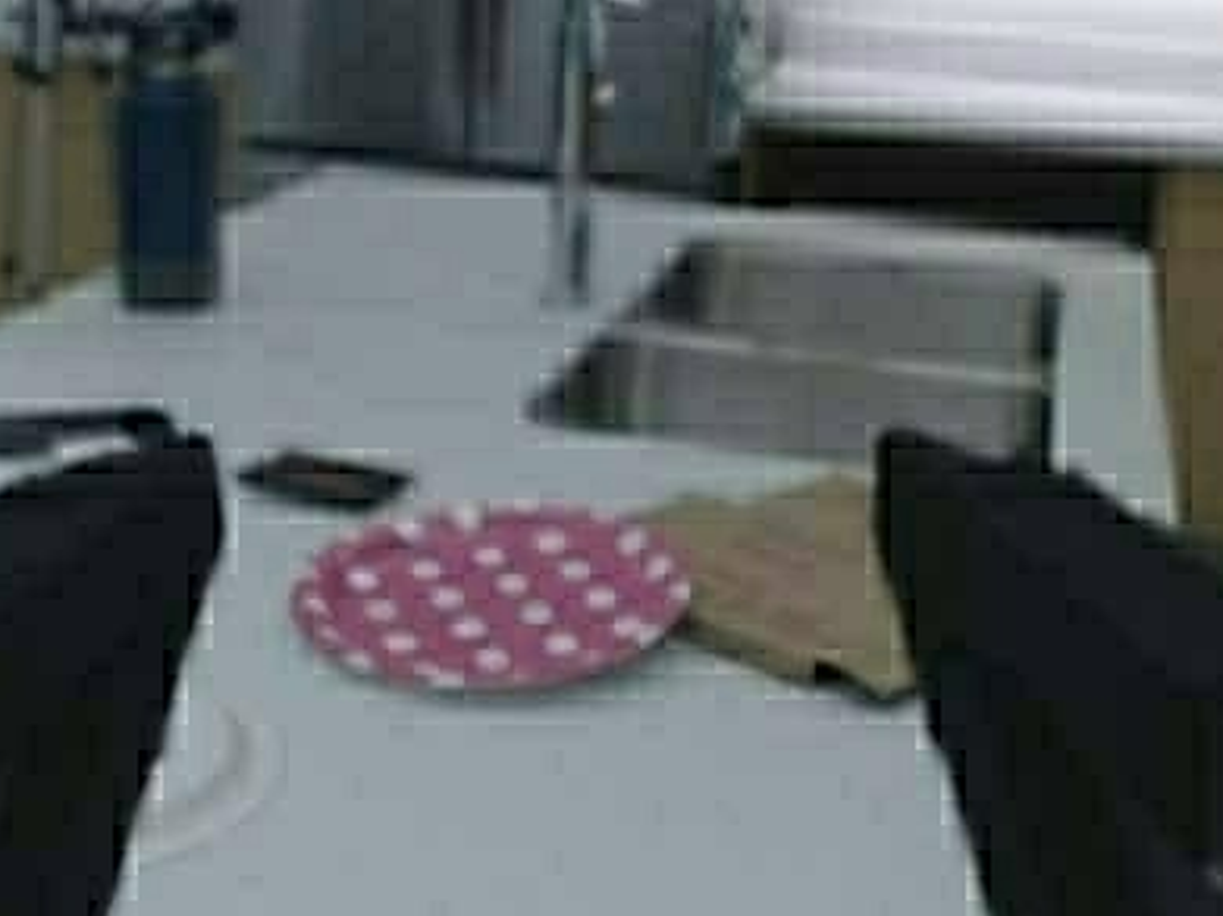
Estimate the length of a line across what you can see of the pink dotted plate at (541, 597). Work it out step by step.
Actual size ≈ 20.6 cm
Opposite edges: (292, 604), (687, 593)
Size in the image = √((687 - 292)² + (604 - 593)²) = 395 px
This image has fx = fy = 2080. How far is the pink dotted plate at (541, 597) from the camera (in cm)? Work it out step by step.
Depth = focal length · actual size / size in the image = 2080 · 20.6 / 395 = 108.5 cm
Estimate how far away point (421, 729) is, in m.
0.974
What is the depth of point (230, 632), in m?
1.075
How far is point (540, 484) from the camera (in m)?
1.331
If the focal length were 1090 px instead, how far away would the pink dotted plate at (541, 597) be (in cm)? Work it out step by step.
Depth = focal length · actual size / size in the image = 1090 · 20.6 / 395 = 56.8 cm
